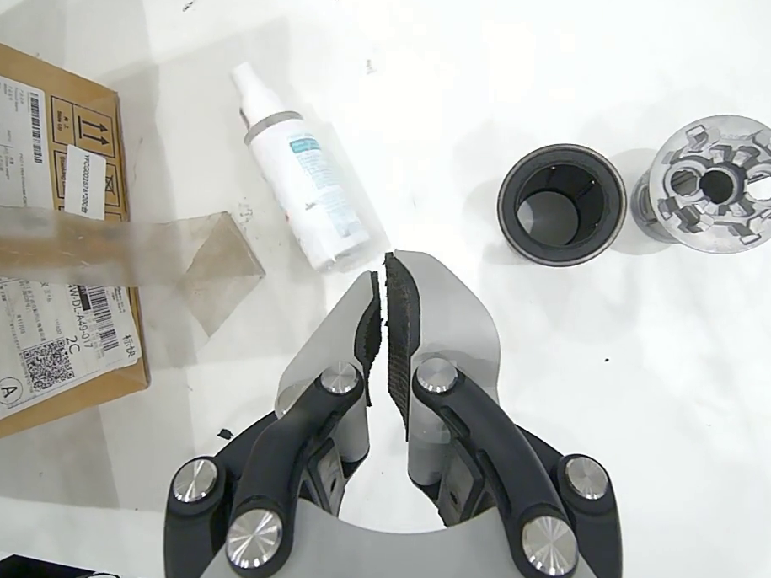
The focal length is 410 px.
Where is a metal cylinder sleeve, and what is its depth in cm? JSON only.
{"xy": [719, 186], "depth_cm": 16.7}
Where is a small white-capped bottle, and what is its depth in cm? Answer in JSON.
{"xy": [322, 217], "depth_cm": 25.5}
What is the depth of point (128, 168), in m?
0.306
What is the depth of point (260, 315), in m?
0.280
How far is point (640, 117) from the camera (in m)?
0.221
